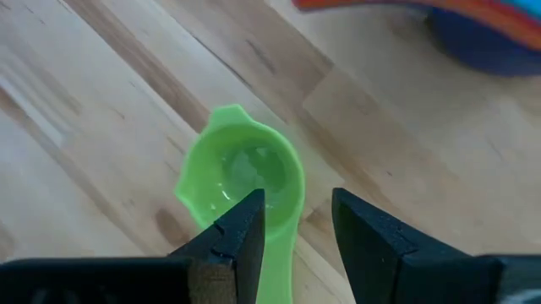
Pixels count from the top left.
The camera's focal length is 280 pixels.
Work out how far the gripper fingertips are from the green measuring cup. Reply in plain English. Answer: The separation between the fingertips and the green measuring cup measures 6.4 centimeters.
